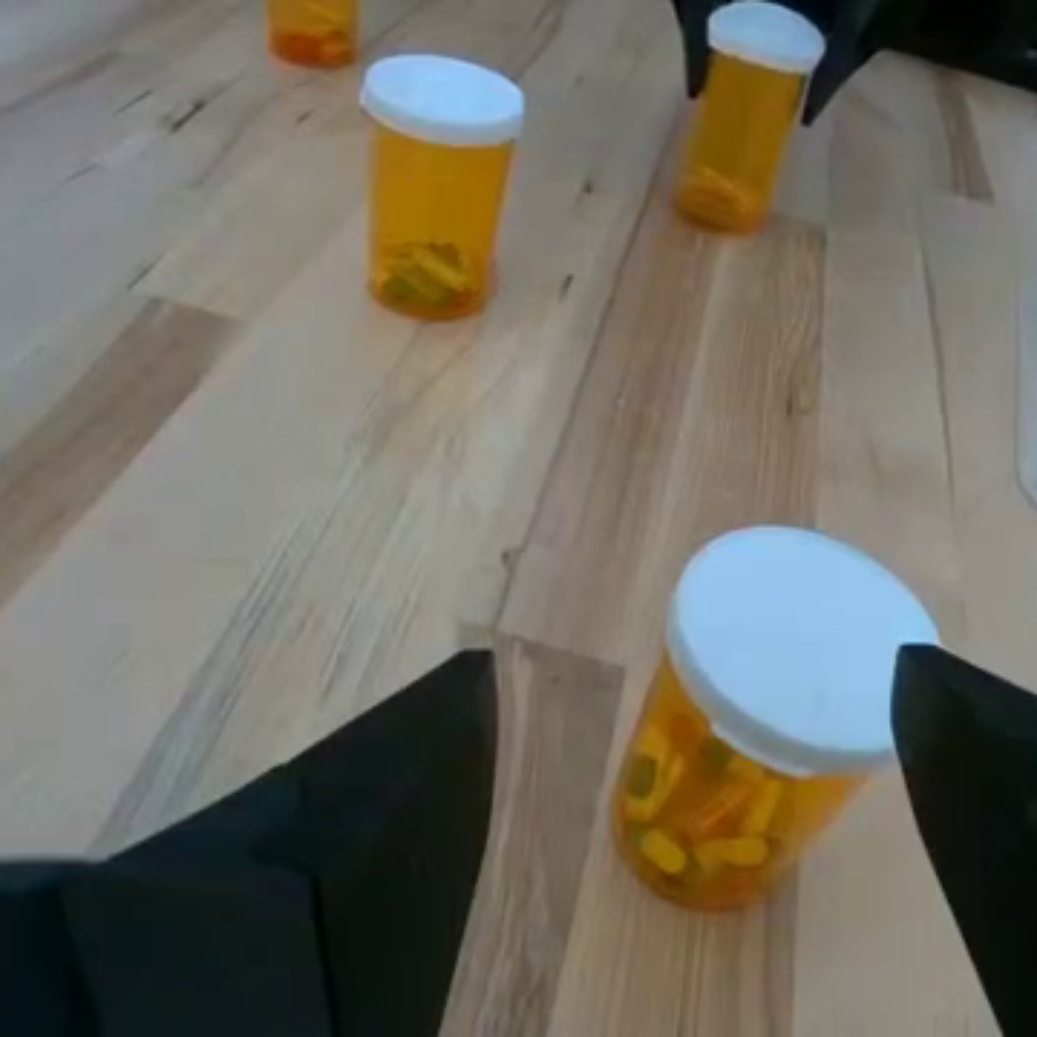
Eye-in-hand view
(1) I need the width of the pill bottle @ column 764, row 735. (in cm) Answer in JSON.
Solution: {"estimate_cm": 4}
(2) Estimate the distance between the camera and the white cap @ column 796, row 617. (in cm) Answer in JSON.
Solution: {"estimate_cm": 16}
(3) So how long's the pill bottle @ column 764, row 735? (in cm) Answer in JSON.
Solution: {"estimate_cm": 8}
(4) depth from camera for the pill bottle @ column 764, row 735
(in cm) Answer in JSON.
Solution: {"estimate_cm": 14}
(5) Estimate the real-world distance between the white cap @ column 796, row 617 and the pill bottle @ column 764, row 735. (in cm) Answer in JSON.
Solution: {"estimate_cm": 2}
